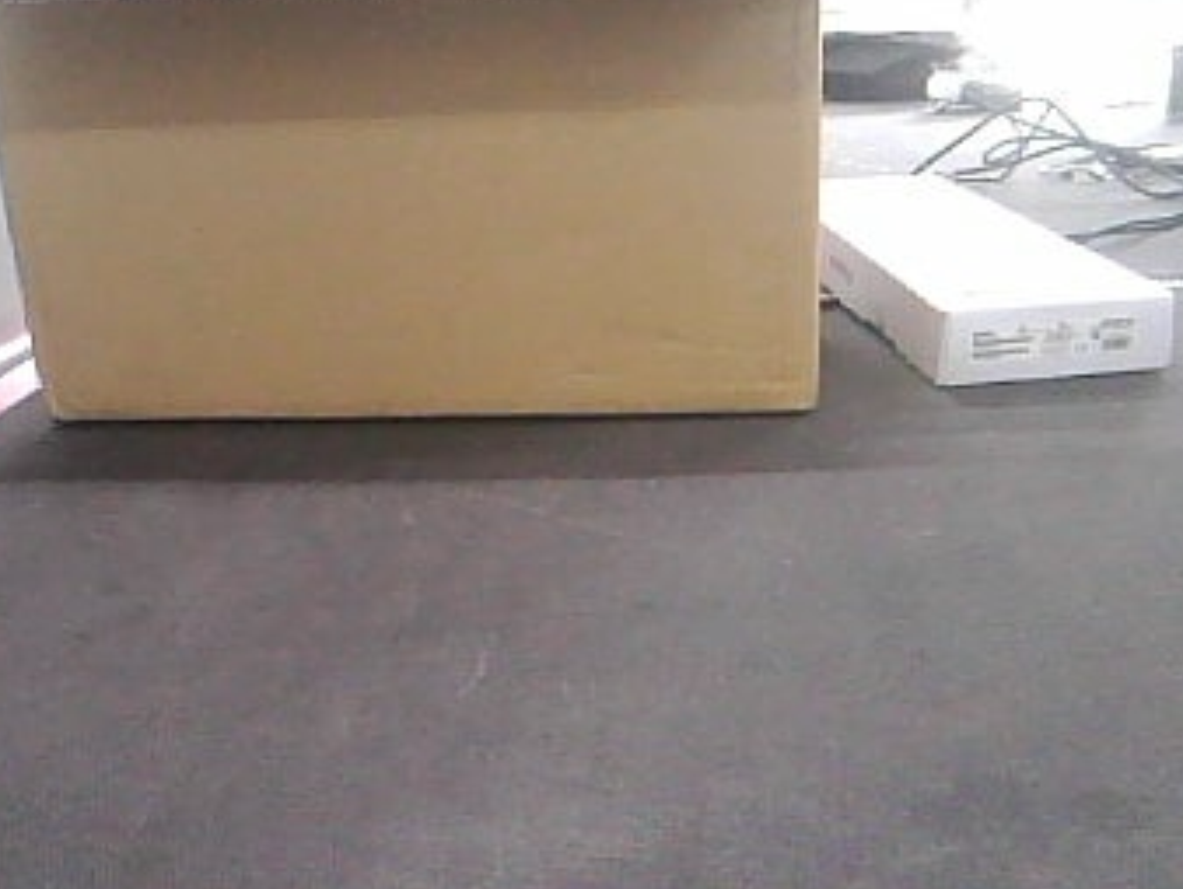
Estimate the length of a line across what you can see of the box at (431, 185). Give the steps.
Physical size: about 44.5 cm
Endpoints: (7, 198), (812, 174)
Apparent size = sqrt((812 - 7)^2 + (198 - 174)^2) = 805 px
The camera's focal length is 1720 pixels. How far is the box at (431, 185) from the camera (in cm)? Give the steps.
Depth = focal length * physical size / apparent size = 1720 * 44.5 / 805 = 95.1 cm
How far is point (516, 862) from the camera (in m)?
0.510
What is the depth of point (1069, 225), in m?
1.549
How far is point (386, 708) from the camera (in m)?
0.622
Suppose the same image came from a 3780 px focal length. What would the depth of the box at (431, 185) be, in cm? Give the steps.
Depth = focal length * physical size / apparent size = 3780 * 44.5 / 805 = 209.0 cm
